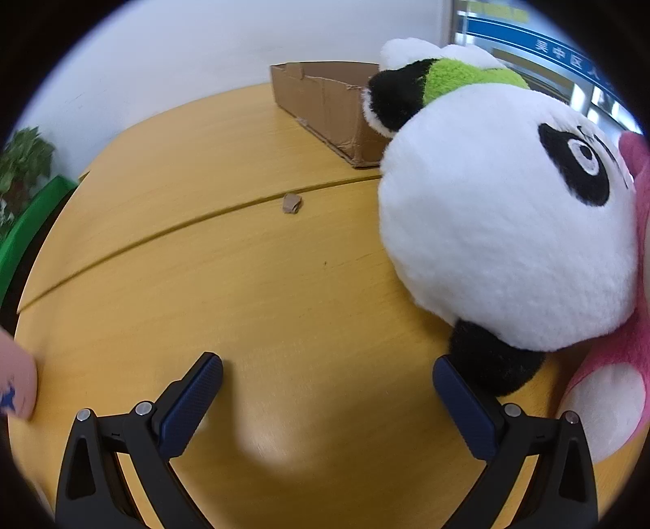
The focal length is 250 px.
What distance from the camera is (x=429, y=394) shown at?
0.105 meters

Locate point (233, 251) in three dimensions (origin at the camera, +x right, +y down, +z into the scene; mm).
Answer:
(-59, -19, 152)

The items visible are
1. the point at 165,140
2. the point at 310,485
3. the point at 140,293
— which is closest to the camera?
the point at 310,485

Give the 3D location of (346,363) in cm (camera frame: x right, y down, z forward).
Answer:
(1.0, 3.9, 11.4)

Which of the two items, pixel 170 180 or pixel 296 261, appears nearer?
pixel 296 261

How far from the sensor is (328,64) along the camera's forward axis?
0.291 metres

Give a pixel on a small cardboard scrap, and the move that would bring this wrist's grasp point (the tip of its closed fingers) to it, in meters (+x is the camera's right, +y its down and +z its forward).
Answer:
(291, 202), offset (-0.025, -0.091, 0.044)

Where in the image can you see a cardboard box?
(325, 106)

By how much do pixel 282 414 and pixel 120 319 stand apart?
12.2 cm

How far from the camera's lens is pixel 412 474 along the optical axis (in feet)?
0.270

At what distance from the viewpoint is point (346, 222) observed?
169 mm

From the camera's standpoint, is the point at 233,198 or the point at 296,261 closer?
the point at 296,261

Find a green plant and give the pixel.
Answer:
[22, 159]

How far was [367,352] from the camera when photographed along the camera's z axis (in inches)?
4.63

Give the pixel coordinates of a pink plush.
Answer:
(622, 366)

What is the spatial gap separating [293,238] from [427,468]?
0.151 meters

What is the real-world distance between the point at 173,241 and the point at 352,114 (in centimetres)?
17.1

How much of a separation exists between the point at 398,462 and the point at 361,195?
0.586 ft

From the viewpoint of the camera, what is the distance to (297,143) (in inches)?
9.63

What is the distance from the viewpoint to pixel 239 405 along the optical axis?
0.101 m

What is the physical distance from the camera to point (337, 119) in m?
0.193

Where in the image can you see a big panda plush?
[504, 220]
